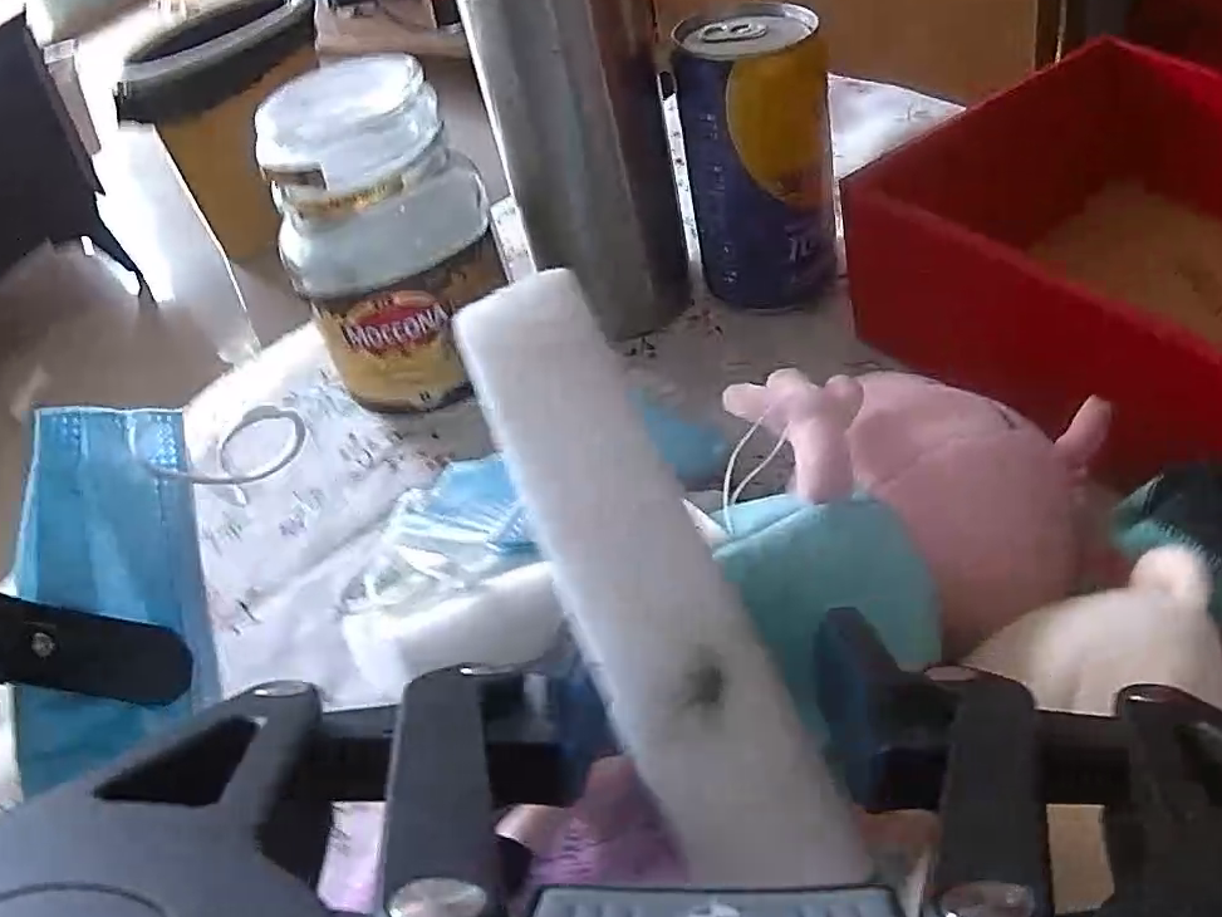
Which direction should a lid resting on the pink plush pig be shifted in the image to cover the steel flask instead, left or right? Left
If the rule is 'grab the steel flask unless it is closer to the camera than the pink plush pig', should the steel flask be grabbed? Yes
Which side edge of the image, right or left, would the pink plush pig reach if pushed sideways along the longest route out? Left
